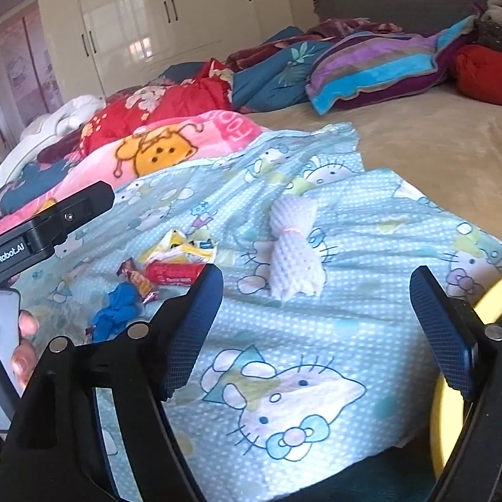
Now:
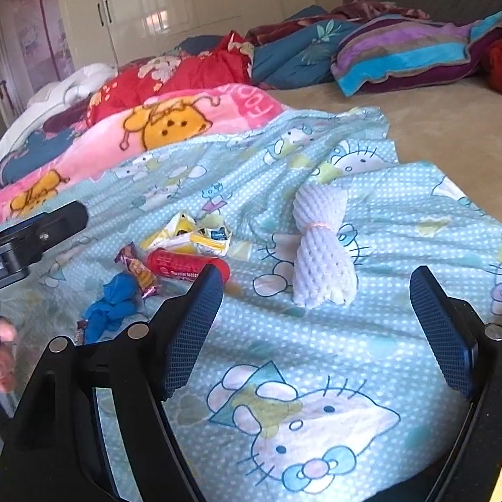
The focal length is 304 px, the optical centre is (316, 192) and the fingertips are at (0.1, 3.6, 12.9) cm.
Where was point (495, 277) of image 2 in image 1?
[450, 264]
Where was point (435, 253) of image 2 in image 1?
[394, 247]
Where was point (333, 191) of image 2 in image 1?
[303, 201]
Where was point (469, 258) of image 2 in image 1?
[425, 249]
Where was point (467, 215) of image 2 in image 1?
[424, 212]
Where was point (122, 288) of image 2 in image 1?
[125, 295]
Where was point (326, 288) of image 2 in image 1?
[295, 281]
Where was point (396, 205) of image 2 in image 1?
[361, 209]
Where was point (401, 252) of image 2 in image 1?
[364, 249]
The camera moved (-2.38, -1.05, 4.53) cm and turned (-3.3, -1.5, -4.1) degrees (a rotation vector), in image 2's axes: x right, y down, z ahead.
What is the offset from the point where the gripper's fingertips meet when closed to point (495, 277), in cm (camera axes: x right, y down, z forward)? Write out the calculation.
Same point in image 1: (450, 264)
Lens distortion: too large to triangulate
Depth ≈ 22.5 cm
Right of the camera ≈ 15.6 cm
Down from the camera ≈ 7.4 cm
From the fingertips = (right, down, depth) − fingertips = (15.6, 7.4, 22.5) − (0.1, 3.6, 12.9) = (15.5, 3.8, 9.6) cm
If I closed now, would that point be between the fingertips? no
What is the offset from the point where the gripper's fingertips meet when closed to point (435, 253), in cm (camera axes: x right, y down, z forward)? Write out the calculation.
Same point in image 1: (394, 247)
Lens distortion: too large to triangulate
Depth ≈ 25.8 cm
Right of the camera ≈ 10.8 cm
Down from the camera ≈ 5.5 cm
From the fingertips = (right, down, depth) − fingertips = (10.8, 5.5, 25.8) − (0.1, 3.6, 12.9) = (10.7, 1.9, 12.9) cm
If I closed now, would that point be between the fingertips? no
